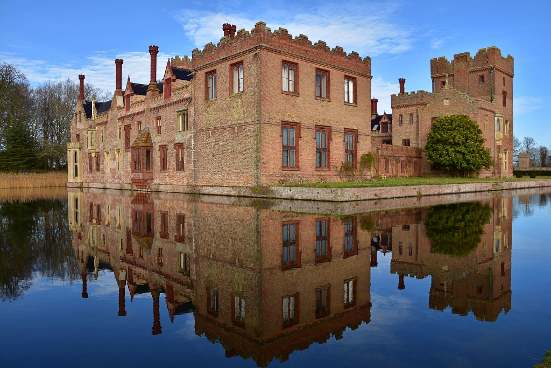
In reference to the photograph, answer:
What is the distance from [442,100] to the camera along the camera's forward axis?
134ft

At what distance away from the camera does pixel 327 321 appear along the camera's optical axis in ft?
15.4

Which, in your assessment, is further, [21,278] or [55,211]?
[55,211]

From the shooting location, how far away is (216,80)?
25859 mm

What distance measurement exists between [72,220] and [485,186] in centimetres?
2756

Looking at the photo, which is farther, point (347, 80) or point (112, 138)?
point (112, 138)

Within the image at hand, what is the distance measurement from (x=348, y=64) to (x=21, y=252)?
912 inches

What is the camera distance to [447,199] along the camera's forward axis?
22.6m

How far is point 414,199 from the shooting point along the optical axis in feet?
70.9

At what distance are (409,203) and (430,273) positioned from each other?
1299 centimetres

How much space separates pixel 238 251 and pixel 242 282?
211cm

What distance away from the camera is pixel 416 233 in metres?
10.4

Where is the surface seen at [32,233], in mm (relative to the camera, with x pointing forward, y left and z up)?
(11133, 6527, -1327)

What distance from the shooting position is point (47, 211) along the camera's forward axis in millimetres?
17562

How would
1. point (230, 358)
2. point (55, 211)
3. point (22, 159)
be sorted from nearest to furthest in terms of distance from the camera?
point (230, 358), point (55, 211), point (22, 159)

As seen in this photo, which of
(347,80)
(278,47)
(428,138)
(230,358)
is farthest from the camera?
(428,138)

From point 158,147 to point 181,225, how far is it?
21.7m

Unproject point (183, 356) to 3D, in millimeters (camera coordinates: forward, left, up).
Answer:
(3787, 841, -1570)

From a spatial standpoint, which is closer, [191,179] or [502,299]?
[502,299]

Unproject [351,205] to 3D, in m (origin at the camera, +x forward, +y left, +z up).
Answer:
(17.08, -3.11, -0.89)

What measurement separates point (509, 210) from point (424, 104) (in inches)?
1083

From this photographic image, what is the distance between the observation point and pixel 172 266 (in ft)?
24.0

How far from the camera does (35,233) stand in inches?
440
